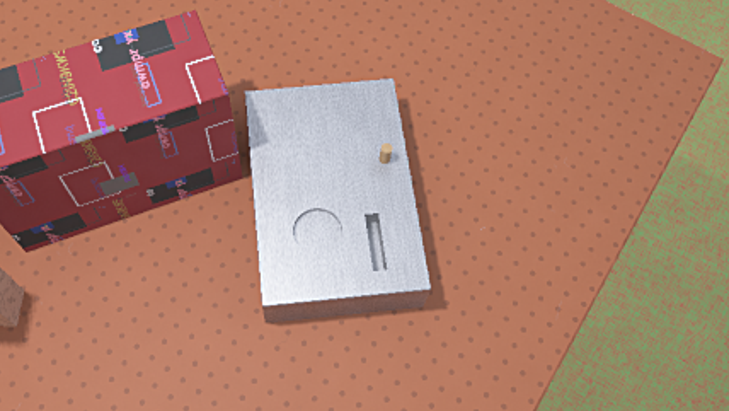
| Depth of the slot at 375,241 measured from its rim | 1.6 centimetres |
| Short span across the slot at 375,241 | 0.9 centimetres |
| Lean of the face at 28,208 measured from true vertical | 0° |
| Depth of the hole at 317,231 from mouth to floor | 0.5 centimetres |
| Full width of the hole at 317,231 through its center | 3.2 centimetres |
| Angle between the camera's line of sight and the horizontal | 67° |
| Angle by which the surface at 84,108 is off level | 0° |
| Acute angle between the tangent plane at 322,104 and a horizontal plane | 0° |
